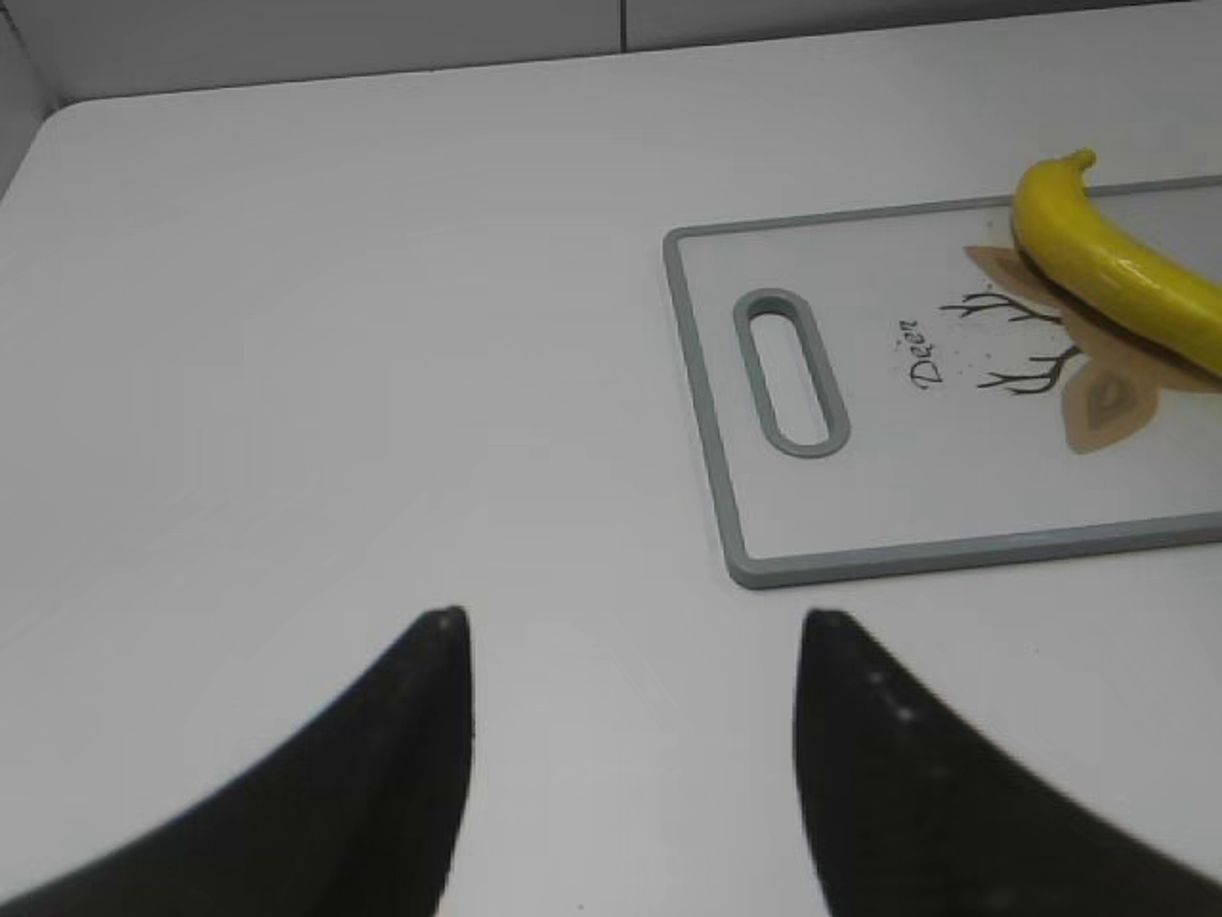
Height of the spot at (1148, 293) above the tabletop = 3.4 cm
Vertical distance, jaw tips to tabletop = 22.3 cm
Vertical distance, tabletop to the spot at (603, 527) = 0.0 cm
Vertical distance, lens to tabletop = 33.7 cm
